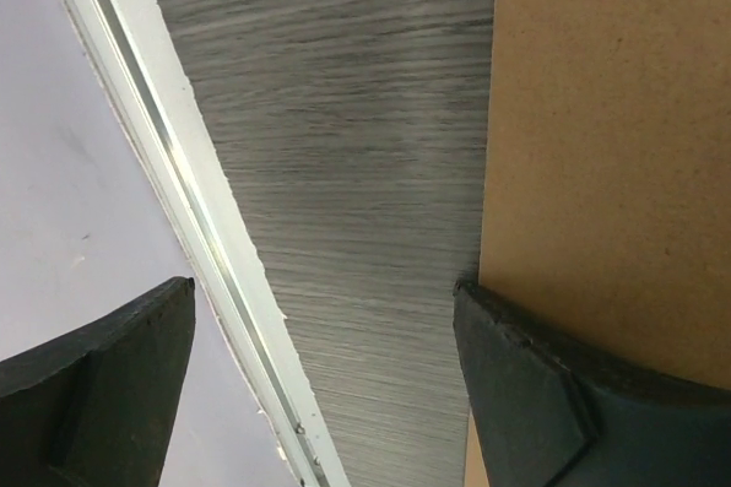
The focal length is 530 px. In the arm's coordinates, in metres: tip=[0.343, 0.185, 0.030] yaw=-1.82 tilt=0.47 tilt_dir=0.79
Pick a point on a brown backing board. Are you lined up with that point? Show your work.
Brown backing board: at (669, 205)
Spot straight below the gripper: (344, 258)
Error right in the picture ≈ 0.075 m
Error up in the picture ≈ 0.040 m
Picture right, in the arm's axes = (cos(yaw), sin(yaw)) = (cos(-1.82), sin(-1.82)) = (-0.247, -0.969)
Picture up, in the arm's axes = (-sin(yaw), cos(yaw)) = (0.969, -0.247)
Move = error right × picture right + error up × picture up = 0.075 × (-0.247, -0.969) + 0.040 × (0.969, -0.247) = (0.020, -0.083) m
Goal = tip + move = (0.343, 0.185) + (0.020, -0.083) = (0.363, 0.102) m
Length of the move = √(0.020² + (-0.083)²) = 0.085 m
Lined up (within 0.02 m)? 0.085 ≥ 0.02, so no
